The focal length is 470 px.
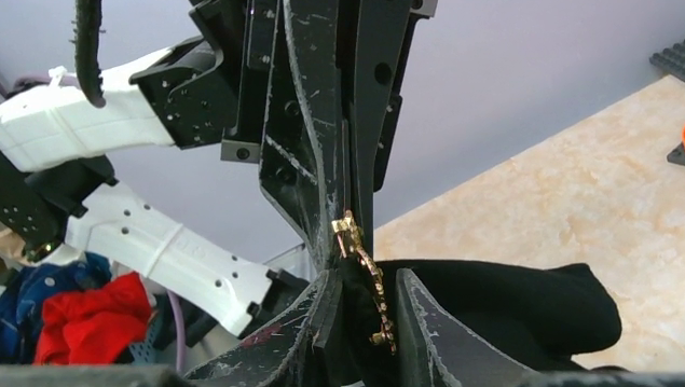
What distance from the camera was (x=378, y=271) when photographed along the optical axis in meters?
0.143

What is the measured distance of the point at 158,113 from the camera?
327 millimetres

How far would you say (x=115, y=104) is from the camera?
339 millimetres

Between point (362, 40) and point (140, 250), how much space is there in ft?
1.202

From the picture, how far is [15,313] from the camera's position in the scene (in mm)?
706

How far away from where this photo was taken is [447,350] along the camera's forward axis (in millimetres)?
80

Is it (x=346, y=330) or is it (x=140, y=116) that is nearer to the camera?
(x=346, y=330)

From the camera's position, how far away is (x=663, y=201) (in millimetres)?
500

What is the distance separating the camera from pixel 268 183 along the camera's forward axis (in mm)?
209

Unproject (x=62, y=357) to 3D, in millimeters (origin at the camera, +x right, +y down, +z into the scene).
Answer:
(-373, 220, 641)

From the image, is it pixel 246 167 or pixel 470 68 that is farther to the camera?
pixel 246 167

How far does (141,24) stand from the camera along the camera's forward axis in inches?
25.93

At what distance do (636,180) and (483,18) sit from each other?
31.7 centimetres

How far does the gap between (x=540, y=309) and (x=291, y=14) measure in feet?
0.509

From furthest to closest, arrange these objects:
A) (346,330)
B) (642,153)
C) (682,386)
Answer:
(642,153) → (346,330) → (682,386)

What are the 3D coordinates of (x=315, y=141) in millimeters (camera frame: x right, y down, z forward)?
(-9, -18, 166)

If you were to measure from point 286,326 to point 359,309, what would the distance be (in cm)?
4.5

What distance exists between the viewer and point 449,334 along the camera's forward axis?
0.088 metres

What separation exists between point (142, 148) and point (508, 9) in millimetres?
591

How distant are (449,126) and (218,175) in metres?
0.384

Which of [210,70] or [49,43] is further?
[49,43]

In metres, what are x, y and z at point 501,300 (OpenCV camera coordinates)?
(0.068, 0.045, 0.192)

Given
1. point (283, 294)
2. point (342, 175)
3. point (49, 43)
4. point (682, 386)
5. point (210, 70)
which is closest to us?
point (682, 386)
